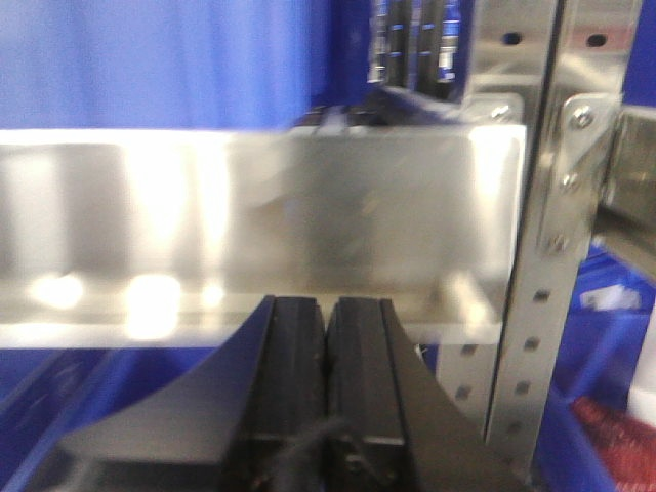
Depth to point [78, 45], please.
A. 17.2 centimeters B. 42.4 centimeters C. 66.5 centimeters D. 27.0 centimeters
D
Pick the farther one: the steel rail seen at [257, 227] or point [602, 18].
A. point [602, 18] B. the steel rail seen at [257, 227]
A
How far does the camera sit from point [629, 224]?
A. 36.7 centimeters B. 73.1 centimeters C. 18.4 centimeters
A
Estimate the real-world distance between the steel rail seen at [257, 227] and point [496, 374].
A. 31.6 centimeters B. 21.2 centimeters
A
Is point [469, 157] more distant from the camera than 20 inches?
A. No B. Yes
A
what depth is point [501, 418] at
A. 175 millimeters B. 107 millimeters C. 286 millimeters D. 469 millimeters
D
